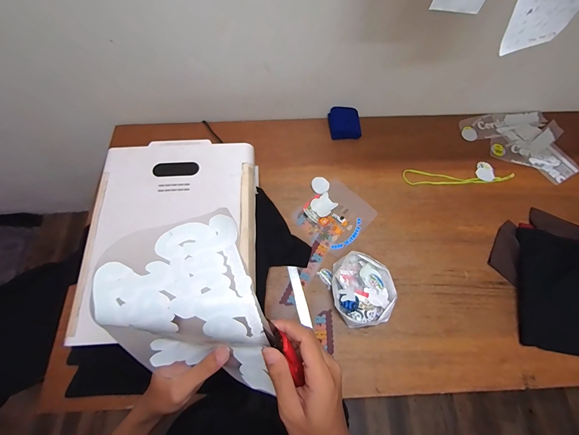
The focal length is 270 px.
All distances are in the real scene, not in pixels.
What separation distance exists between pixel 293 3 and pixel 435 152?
66.9 centimetres

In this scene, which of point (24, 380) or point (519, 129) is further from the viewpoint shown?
point (519, 129)

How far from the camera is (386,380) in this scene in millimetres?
706

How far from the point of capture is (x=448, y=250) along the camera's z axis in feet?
2.714

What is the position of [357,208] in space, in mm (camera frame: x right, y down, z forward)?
(221, -30, 894)

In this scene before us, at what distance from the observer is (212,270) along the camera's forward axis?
279 mm

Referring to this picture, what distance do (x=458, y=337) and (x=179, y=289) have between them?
776 mm

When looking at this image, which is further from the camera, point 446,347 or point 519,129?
point 519,129

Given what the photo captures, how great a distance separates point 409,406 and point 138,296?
1540mm

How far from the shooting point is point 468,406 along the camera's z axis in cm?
131.5

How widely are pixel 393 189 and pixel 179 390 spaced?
837 mm

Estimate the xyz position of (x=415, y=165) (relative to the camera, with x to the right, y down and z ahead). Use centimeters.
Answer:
(44.2, -18.1, 95.7)

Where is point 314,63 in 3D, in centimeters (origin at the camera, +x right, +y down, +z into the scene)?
(8.6, -52.2, 92.9)

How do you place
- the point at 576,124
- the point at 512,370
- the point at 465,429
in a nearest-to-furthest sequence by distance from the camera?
the point at 512,370
the point at 576,124
the point at 465,429

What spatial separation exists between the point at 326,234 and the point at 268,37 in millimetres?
631

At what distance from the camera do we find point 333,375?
0.259 metres

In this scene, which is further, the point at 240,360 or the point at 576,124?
the point at 576,124

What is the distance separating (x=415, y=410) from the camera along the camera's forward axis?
131.7 cm

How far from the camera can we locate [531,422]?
1.346 meters

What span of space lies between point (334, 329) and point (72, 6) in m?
1.331

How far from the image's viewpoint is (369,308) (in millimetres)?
752

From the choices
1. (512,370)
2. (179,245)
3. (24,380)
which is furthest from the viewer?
(24,380)

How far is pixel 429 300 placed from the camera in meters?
0.777
